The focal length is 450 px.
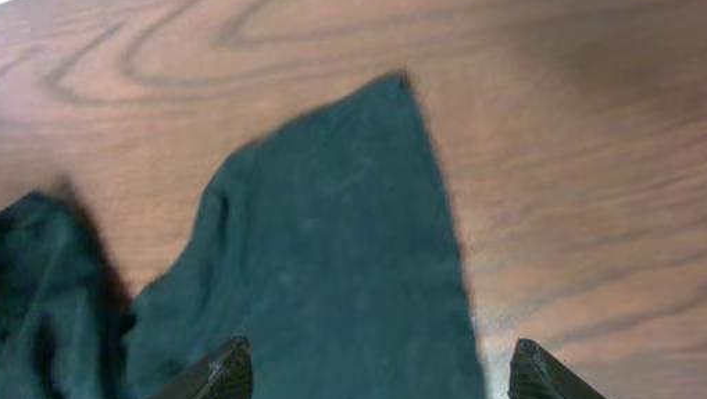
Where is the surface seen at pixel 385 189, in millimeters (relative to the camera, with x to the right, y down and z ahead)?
(21, -6, 295)

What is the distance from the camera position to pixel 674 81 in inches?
9.25

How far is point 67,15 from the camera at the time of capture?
437 mm

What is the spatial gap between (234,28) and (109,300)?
0.784 ft

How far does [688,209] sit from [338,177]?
206mm

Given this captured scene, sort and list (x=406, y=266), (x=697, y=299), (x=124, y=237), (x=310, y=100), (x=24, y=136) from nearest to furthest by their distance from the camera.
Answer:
(x=697, y=299) → (x=406, y=266) → (x=310, y=100) → (x=124, y=237) → (x=24, y=136)

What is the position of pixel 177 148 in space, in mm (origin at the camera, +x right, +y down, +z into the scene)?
(-140, -41, 369)

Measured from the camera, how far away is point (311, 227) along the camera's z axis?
1.030 ft

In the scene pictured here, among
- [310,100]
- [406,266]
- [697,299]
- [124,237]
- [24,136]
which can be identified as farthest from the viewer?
[24,136]

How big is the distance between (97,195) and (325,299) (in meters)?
0.23

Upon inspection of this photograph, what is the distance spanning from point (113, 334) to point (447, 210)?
0.896 feet

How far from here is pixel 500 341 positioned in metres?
0.26

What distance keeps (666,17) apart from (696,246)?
0.13 metres

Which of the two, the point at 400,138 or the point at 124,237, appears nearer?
the point at 400,138

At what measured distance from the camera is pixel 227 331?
333mm

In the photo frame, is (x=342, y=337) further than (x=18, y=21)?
No

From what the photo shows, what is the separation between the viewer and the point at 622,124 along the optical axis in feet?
0.80

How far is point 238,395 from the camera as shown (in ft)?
0.29

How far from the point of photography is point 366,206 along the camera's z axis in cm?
29.9

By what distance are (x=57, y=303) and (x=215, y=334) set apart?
5.40 inches

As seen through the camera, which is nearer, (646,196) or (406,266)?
(646,196)

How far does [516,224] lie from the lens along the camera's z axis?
0.855 ft

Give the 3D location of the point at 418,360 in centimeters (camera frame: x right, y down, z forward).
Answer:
(4.1, 10.0, 27.6)
